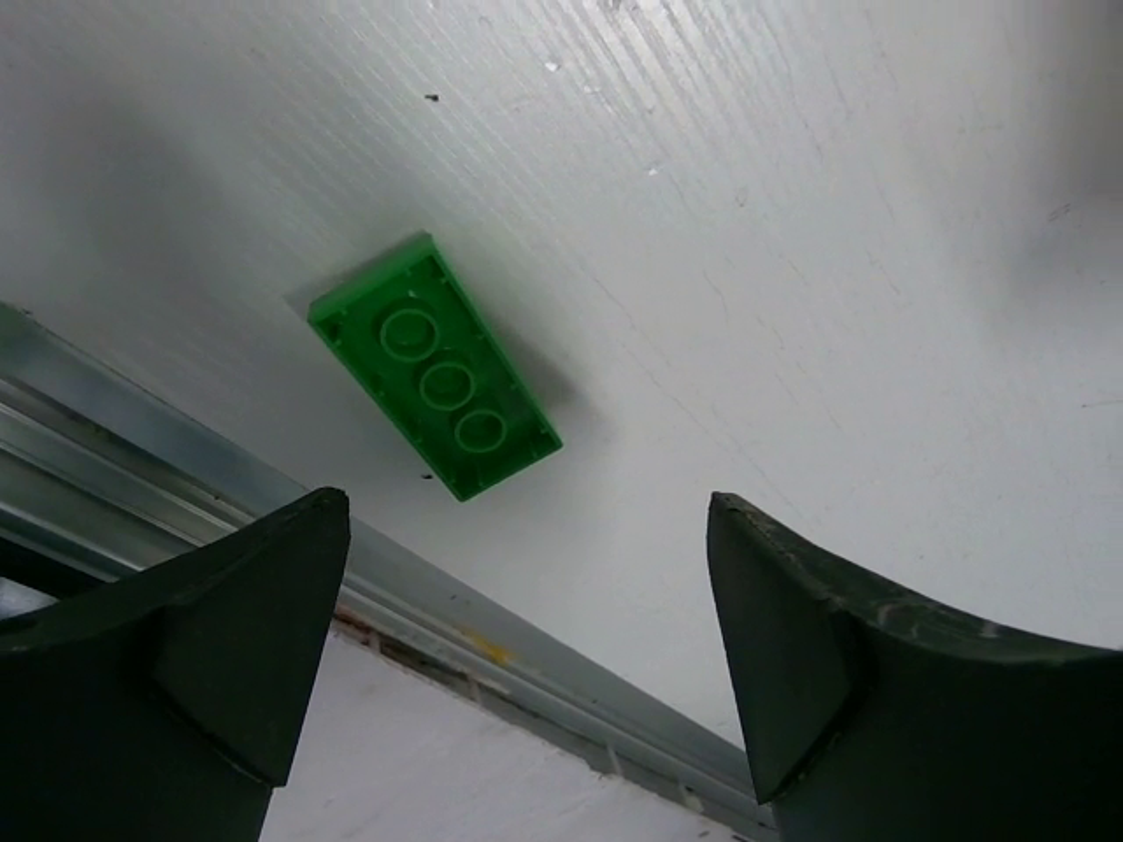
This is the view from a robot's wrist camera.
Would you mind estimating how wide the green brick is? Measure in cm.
Approximately 3.1 centimetres
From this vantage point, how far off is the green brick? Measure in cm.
Approximately 15.4 centimetres
